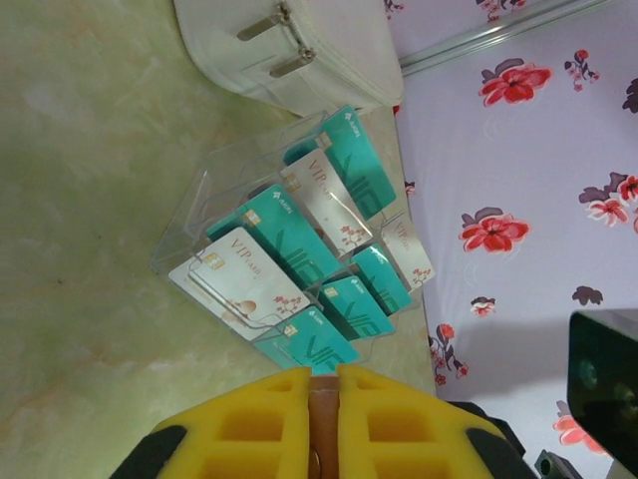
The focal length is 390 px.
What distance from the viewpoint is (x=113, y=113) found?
224mm

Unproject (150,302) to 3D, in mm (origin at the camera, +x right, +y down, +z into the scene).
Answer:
(-97, 37, 224)

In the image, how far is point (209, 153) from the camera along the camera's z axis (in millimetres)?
290

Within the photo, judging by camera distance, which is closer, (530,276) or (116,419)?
(116,419)

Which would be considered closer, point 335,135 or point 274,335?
point 335,135

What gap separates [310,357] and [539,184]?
0.579 m

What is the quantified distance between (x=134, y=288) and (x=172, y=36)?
182mm

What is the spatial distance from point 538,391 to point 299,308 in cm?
60.1

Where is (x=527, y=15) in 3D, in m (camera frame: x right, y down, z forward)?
(0.371, -0.397, 0.688)

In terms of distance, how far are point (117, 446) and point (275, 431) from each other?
0.170 metres

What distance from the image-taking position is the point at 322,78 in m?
0.311

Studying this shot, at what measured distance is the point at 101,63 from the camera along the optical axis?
0.223 meters

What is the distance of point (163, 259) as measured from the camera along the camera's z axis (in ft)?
0.755

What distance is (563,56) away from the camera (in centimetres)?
68.0

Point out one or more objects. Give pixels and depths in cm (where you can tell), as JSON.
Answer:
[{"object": "white rounded case", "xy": [299, 50], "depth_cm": 26.9}, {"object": "clear plastic tiered rack", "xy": [184, 235]}]

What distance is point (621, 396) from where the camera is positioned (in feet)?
0.392

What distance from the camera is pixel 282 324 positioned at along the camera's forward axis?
28.7 cm

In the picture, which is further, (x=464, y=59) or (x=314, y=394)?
(x=464, y=59)
